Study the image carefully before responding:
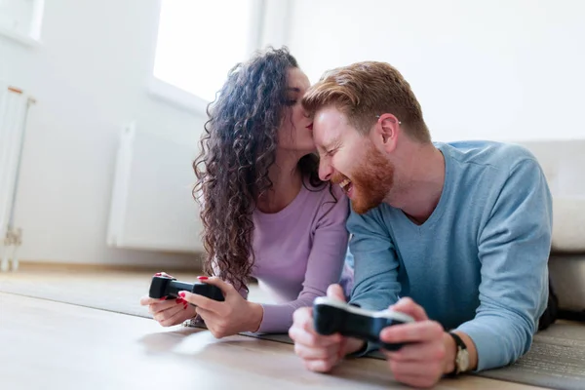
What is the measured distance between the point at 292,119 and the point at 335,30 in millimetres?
2718

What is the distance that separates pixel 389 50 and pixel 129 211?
1.99 meters

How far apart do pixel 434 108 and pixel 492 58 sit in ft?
1.46

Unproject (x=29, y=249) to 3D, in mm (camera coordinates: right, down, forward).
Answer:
(-1131, 233, 2236)

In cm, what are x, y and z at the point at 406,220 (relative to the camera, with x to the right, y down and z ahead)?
(22, 5, 103)

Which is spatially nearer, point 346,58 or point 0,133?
point 0,133

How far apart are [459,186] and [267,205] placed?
43 centimetres

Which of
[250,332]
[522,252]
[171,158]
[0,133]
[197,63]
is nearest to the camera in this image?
[522,252]

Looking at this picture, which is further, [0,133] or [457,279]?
[0,133]

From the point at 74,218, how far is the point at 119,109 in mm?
587

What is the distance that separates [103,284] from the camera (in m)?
1.88

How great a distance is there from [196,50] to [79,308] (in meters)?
2.33

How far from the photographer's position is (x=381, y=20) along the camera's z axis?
11.4 feet

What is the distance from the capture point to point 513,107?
307 cm

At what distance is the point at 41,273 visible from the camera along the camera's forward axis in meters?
2.11

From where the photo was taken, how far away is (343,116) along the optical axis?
3.21ft

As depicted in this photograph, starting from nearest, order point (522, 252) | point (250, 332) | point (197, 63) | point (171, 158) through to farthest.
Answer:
1. point (522, 252)
2. point (250, 332)
3. point (171, 158)
4. point (197, 63)

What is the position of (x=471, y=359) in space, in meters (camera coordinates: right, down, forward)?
(0.25, 0.23, 0.73)

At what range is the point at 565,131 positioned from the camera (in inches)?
115

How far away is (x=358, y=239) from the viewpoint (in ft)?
3.50

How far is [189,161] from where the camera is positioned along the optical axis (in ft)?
9.60

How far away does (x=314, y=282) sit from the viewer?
1.08 m

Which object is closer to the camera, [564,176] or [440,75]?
[564,176]
